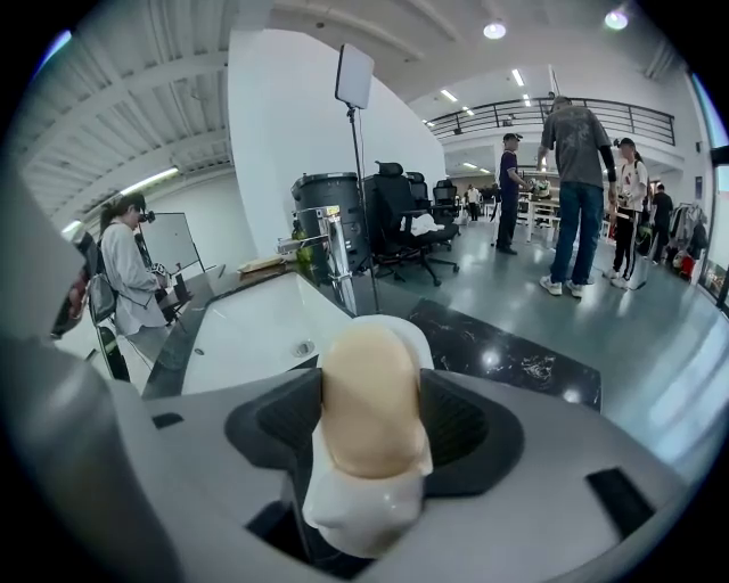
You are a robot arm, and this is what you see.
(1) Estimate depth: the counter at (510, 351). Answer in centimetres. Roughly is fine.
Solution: 17 cm
